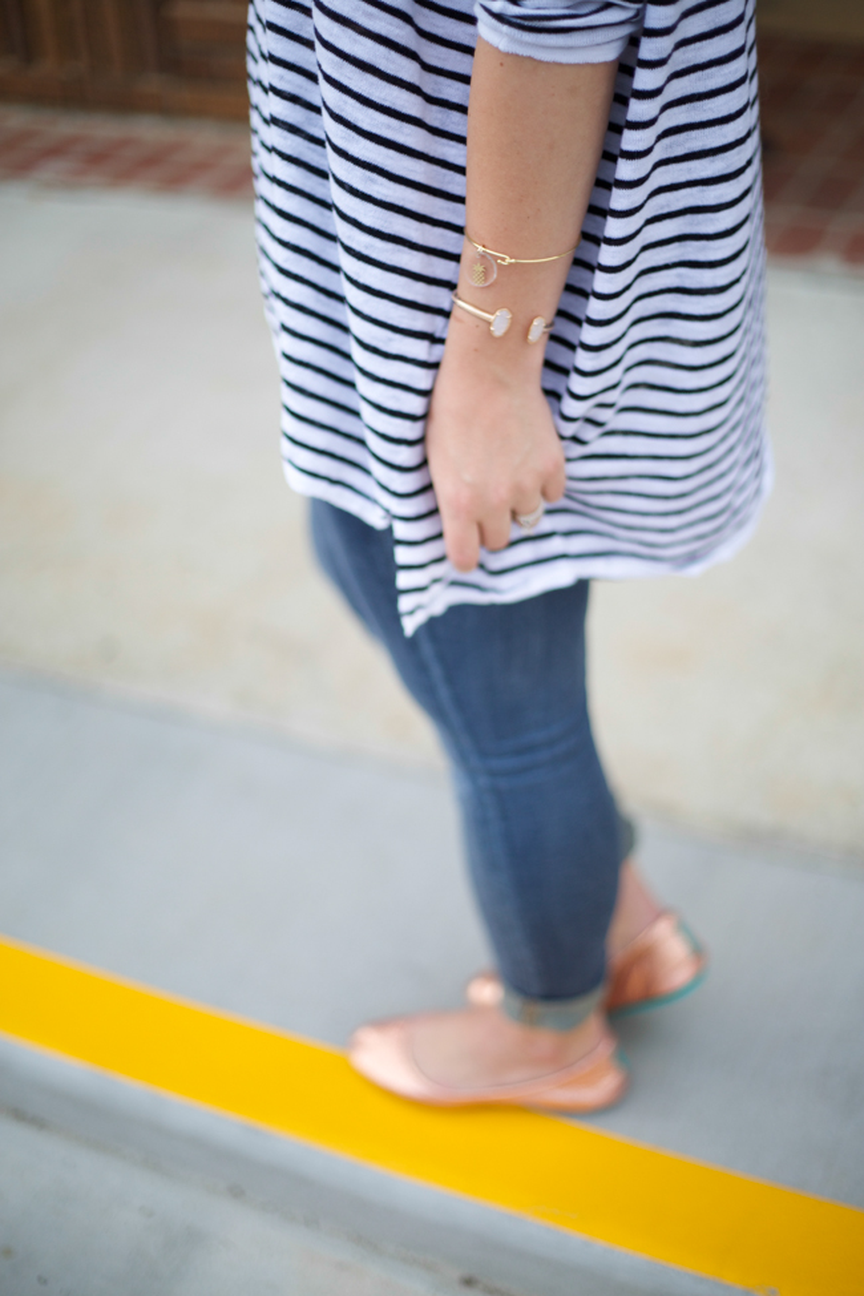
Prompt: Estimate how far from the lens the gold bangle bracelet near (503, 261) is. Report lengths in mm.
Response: 865

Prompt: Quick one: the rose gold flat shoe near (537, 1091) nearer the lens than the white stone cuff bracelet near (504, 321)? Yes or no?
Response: no

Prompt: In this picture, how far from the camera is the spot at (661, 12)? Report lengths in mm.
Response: 794

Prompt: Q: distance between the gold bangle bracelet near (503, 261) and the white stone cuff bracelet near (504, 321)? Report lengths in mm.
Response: 36

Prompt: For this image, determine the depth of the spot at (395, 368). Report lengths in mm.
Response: 927

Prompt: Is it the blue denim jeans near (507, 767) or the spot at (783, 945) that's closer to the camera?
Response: blue denim jeans near (507, 767)

